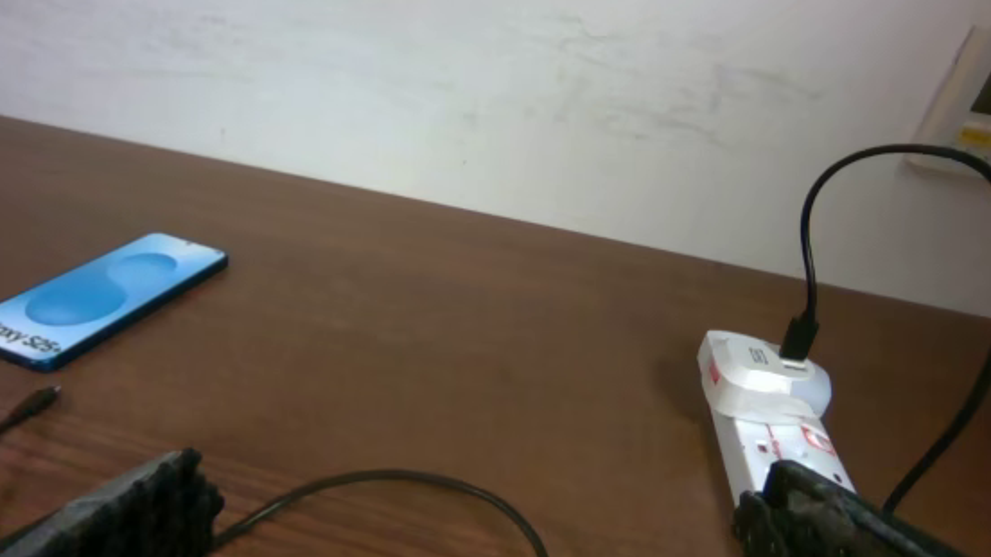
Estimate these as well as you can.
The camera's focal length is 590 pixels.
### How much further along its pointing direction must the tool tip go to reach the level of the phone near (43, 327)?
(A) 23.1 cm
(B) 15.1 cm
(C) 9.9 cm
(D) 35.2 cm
A

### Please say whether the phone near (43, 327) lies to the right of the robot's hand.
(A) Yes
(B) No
B

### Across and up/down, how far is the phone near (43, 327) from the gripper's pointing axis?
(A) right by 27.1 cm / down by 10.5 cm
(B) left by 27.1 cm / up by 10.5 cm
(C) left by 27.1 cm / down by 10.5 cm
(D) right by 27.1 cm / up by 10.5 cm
C

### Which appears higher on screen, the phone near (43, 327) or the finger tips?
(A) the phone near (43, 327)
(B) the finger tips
A

